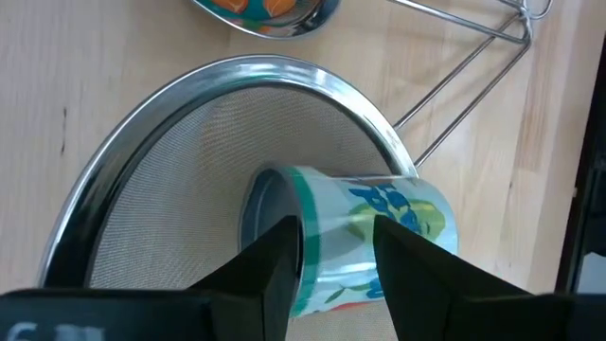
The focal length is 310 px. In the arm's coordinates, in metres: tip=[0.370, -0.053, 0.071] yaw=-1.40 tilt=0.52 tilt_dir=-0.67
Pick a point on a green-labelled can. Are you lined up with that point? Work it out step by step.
Green-labelled can: at (365, 232)
Spot straight below the gripper: (334, 227)
Error right in the image ≈ 0.010 m
Error up in the image ≈ -0.002 m
Image right, in the arm's axes = (cos(yaw), sin(yaw)) = (cos(-1.40), sin(-1.40)) = (0.170, -0.985)
Image up, in the arm's axes = (-sin(yaw), cos(yaw)) = (0.985, 0.170)
Move = error right · image right + error up · image up = 0.010 · (0.170, -0.985) + (-0.002) · (0.985, 0.170) = (0.000, -0.010) m
New position = tip + move = (0.370, -0.053) + (0.000, -0.010) = (0.370, -0.063) m
Distance to move = √(0.000² + (-0.010)²) = 0.010 m
Lined up (within 0.02 m)? 0.010 < 0.02, so yes
